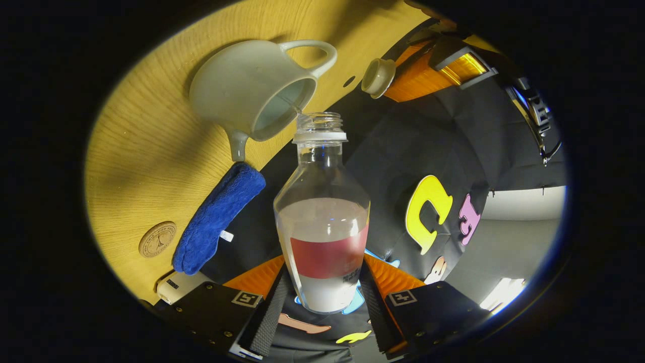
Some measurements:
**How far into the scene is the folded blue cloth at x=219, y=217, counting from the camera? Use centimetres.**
30.1 cm

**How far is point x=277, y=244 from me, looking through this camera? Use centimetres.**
41.5 cm

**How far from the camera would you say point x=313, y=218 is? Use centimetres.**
8.0 cm

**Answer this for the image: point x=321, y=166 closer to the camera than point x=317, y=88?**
yes

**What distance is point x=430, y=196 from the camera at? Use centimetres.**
53.1 cm

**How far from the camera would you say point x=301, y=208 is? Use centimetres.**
8.3 cm

